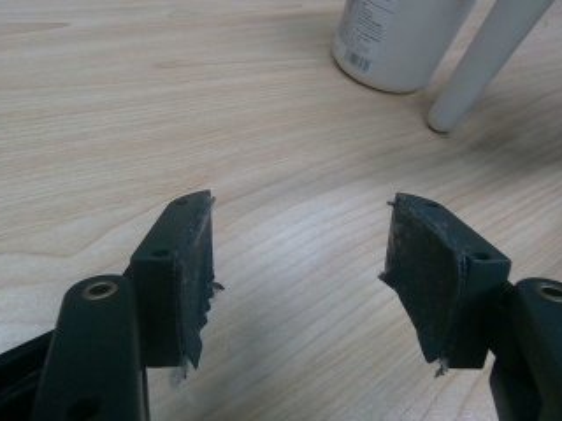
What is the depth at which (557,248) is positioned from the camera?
192 mm

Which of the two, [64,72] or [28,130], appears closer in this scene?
[28,130]

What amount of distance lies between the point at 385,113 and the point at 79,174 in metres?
0.173

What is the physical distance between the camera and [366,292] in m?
0.152

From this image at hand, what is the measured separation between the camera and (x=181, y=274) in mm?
72

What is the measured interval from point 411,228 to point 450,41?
0.623 ft

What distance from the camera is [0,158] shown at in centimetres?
15.2

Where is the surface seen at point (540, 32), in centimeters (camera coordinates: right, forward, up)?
(25.4, 38.1, 17.5)

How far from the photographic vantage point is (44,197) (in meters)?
0.146

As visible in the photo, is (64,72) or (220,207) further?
(64,72)

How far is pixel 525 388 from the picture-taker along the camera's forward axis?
0.213ft

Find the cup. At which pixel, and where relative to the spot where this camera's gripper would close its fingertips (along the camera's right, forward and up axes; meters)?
(399,41), offset (0.063, 0.109, 0.106)

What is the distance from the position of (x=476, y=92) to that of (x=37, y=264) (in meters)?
0.221

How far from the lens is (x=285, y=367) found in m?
0.126

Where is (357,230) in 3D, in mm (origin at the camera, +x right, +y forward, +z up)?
(34, 171, -9)

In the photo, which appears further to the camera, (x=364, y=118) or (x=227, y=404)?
(x=364, y=118)

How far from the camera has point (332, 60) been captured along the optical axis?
0.262 meters

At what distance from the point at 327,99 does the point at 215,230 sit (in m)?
0.120
